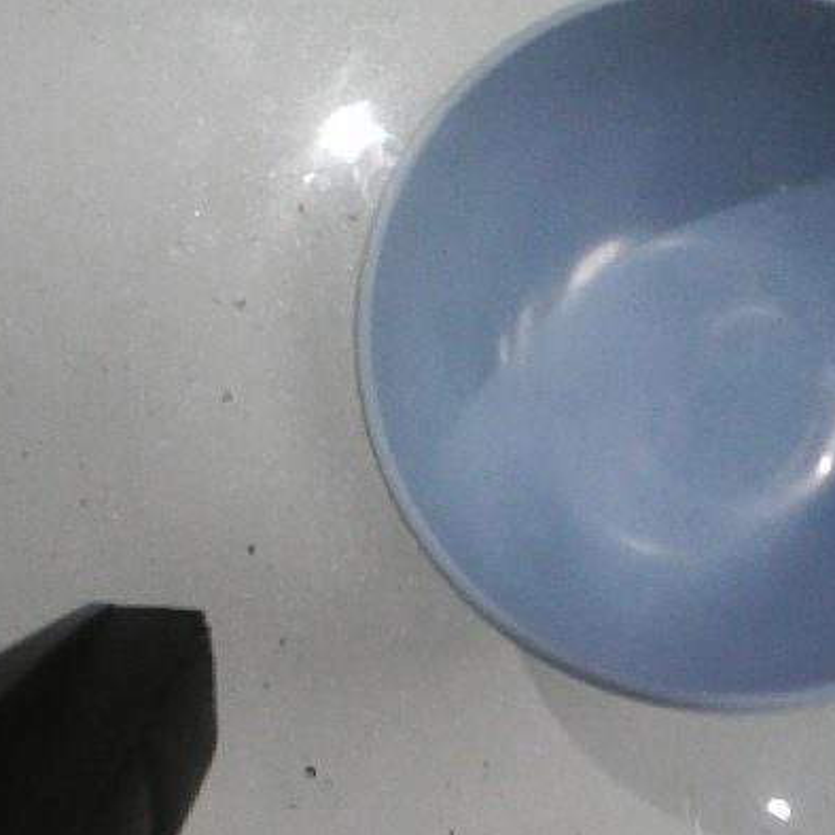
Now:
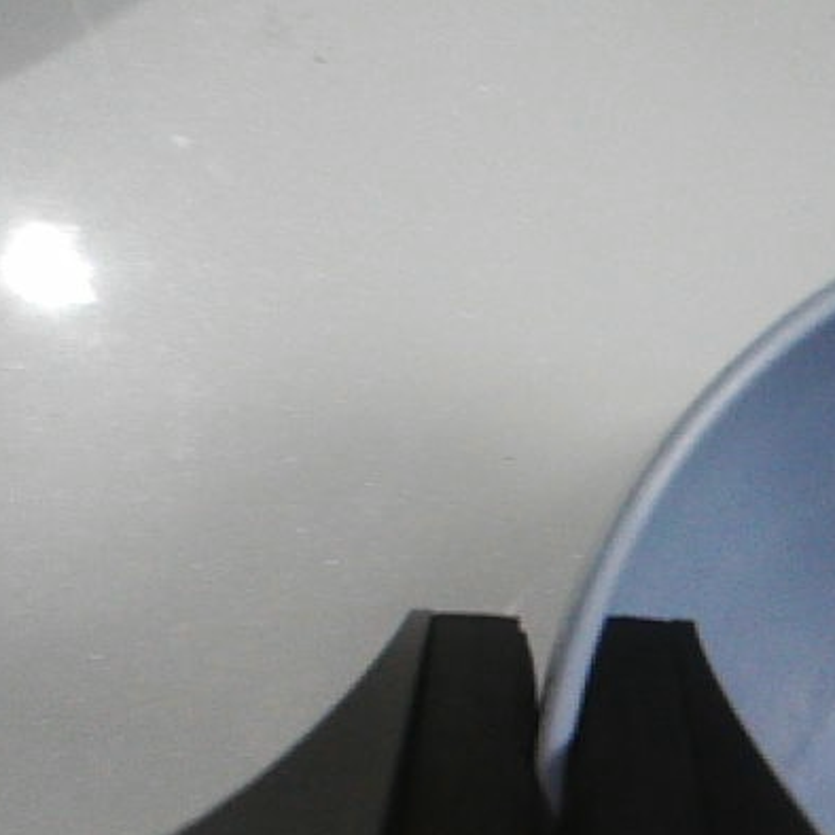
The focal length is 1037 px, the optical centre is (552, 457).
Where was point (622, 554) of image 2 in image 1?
moved
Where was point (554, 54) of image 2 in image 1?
out of view
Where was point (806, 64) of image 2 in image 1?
out of view
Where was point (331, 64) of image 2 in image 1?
out of view
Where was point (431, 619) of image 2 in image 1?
on the gripper
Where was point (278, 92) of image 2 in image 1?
out of view
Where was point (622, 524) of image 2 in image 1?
moved
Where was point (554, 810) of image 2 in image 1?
on the gripper
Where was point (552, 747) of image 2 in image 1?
moved
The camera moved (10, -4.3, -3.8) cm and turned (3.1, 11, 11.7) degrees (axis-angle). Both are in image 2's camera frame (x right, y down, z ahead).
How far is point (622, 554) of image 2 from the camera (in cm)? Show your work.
Same point in image 1: it moved, so can't triangulate
Depth ≈ 12.2 cm
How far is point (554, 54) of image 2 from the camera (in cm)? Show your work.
Same point in image 1: out of view, so can't triangulate
Depth ≈ 33.0 cm
